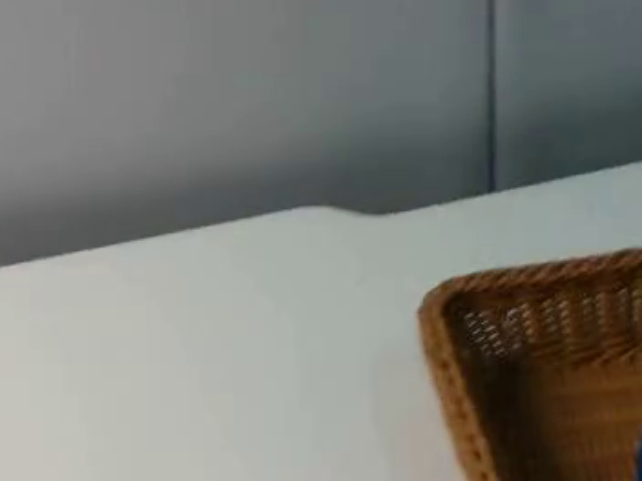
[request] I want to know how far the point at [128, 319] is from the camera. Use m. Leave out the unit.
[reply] 0.728
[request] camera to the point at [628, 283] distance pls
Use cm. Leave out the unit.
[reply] 63.9
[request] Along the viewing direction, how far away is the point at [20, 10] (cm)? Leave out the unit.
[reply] 71.6
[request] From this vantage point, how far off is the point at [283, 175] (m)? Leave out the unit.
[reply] 0.819
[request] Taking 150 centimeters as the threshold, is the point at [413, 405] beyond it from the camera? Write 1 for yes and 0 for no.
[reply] 0
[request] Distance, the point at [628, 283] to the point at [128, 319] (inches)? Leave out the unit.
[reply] 12.4
